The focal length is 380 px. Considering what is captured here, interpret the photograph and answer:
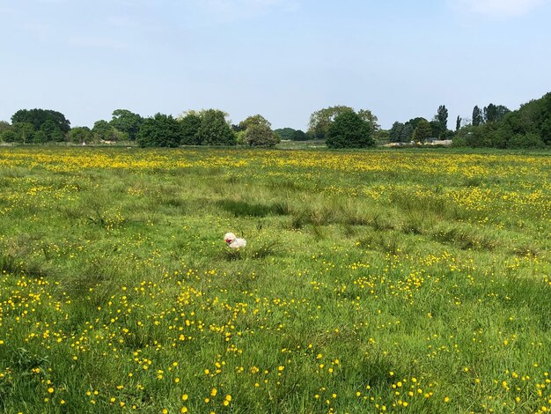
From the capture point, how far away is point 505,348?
415cm

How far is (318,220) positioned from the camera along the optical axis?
10.7 metres

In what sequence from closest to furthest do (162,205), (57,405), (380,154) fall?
(57,405) → (162,205) → (380,154)

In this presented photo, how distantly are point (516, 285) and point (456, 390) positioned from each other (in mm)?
3157

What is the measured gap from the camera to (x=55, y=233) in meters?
8.66

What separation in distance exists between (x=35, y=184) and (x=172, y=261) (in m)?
11.9

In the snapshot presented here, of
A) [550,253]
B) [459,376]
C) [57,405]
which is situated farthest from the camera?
[550,253]

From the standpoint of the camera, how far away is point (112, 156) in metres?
36.7

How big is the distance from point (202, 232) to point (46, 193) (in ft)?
25.5

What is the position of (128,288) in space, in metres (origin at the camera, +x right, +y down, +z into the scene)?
(-2.12, 1.17, 5.48)

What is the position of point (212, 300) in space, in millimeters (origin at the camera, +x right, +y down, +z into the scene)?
(-860, 1281, 5199)

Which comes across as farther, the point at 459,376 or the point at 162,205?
the point at 162,205

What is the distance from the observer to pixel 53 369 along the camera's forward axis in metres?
3.35

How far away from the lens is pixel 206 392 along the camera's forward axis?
3.17 m

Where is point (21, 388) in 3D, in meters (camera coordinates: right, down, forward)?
(-2.05, 1.47, 3.08)

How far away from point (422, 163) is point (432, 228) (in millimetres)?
24735

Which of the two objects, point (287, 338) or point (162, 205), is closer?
point (287, 338)

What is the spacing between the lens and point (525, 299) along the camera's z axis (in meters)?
5.37

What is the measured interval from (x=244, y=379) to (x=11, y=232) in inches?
305

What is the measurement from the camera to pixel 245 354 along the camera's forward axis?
3699mm

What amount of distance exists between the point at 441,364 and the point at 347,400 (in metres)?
1.22

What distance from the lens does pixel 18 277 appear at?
588 centimetres

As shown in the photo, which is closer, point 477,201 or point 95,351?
point 95,351
